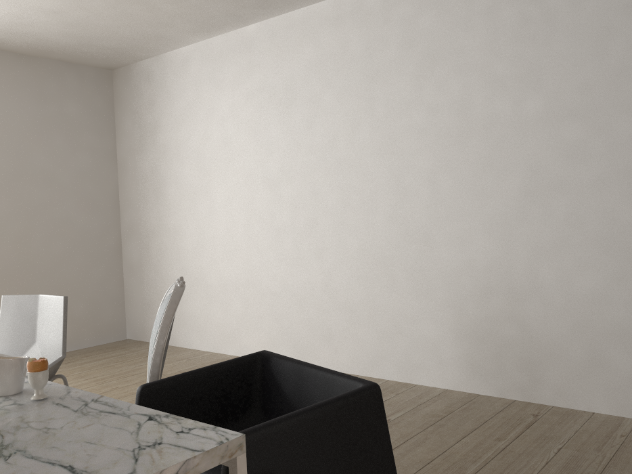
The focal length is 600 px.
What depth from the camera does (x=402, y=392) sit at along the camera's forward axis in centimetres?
338

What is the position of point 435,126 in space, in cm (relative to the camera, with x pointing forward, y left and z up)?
(335, -67, 62)

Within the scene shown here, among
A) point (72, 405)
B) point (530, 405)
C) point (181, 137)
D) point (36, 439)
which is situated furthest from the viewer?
point (181, 137)

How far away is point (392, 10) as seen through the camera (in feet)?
11.4

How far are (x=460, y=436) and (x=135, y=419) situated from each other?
1771 millimetres

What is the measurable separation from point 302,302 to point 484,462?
1880mm

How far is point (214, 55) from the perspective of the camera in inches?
175

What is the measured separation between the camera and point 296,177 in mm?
4017

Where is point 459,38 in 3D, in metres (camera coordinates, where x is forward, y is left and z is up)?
(3.23, -0.78, 1.07)

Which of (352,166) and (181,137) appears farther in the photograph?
(181,137)

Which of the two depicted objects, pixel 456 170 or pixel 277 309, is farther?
pixel 277 309

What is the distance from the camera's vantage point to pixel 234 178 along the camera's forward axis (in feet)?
14.4

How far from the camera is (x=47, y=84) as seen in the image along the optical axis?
484 centimetres

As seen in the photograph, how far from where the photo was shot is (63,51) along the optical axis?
4.66m

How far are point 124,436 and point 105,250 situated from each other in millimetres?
4253

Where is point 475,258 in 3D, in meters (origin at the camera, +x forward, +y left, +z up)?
(3.24, -0.86, -0.12)

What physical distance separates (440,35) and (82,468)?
115 inches

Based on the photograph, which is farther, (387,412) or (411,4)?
(411,4)

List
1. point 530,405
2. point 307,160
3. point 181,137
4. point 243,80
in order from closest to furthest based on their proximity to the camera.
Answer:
point 530,405 < point 307,160 < point 243,80 < point 181,137

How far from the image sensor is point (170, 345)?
4980 millimetres

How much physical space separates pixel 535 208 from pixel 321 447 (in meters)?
2.07

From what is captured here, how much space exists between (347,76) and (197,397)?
8.15 feet

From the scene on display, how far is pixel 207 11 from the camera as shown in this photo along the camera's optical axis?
12.8ft
